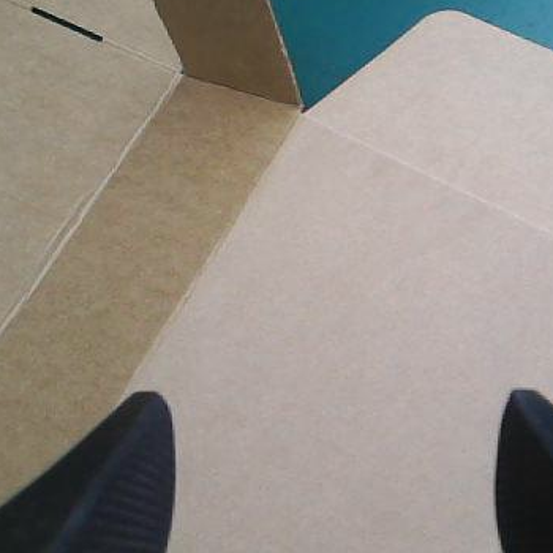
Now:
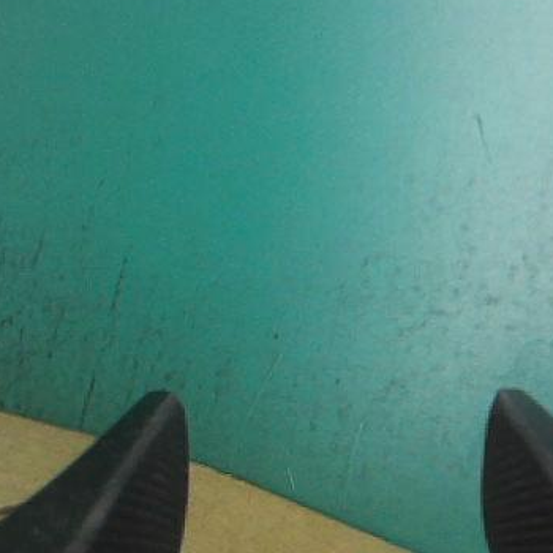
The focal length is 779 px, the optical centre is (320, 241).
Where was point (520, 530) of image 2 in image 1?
on the gripper
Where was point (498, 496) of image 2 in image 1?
on the gripper
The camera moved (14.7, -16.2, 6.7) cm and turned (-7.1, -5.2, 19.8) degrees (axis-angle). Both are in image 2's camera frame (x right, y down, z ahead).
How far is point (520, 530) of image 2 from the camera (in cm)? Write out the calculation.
In image 1: it moves with the camera, so can't triangulate
Depth ≈ 10.2 cm
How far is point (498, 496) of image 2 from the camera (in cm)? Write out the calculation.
In image 1: it moves with the camera, so can't triangulate
Depth ≈ 11.1 cm
